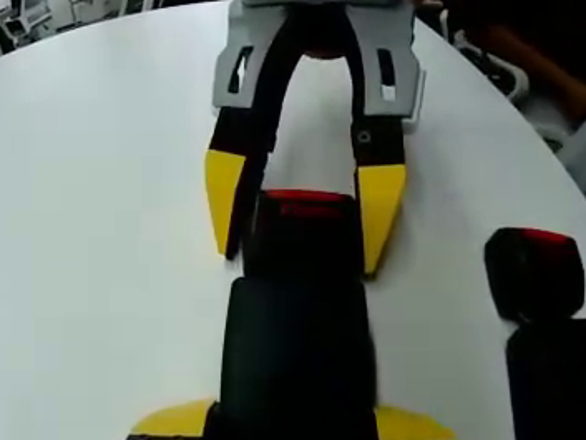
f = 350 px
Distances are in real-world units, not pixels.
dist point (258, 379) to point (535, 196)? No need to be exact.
22 centimeters

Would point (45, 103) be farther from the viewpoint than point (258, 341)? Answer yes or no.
Yes

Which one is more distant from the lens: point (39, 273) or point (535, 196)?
Point (535, 196)

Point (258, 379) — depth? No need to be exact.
9 centimeters

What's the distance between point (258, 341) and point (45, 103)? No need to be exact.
36 centimeters

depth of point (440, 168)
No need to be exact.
22 centimeters

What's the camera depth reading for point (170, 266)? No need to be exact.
16 centimeters

